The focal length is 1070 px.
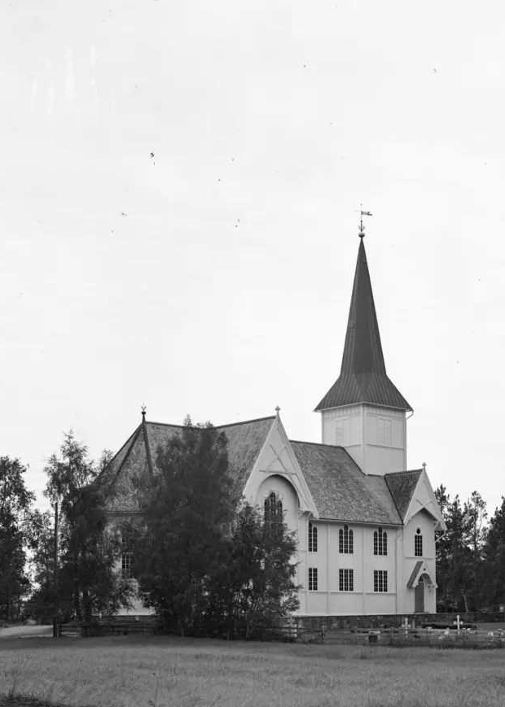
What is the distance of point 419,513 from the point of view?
255ft

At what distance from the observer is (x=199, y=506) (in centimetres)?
5113

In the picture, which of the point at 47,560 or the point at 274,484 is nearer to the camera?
the point at 47,560

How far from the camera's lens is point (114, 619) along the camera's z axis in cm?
5514

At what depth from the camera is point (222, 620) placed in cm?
5125

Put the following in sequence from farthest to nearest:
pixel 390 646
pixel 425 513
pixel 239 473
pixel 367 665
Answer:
pixel 425 513 > pixel 239 473 > pixel 390 646 > pixel 367 665

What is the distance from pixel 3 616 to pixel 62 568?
11.6 m

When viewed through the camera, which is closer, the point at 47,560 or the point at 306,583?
the point at 47,560

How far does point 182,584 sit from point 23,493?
8.96 meters

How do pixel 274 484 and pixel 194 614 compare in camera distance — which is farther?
pixel 274 484

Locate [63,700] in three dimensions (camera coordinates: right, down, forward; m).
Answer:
(-3.70, 6.79, 20.67)

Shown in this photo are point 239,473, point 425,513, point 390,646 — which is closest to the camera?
point 390,646

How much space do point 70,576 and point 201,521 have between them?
23.8ft

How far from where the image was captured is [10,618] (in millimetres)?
62364

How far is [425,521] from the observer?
78.1 meters

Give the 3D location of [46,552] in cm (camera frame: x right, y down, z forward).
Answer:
(-1018, 985, 5257)

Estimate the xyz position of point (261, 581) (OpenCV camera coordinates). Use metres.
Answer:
(0.44, 10.81, 50.15)

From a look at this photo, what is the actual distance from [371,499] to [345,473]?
2.68 m

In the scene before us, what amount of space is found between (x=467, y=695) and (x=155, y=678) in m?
7.73

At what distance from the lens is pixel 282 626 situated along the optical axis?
5468cm

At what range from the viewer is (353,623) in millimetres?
69254

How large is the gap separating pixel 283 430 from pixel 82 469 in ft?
53.4

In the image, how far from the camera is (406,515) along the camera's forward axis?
249 feet
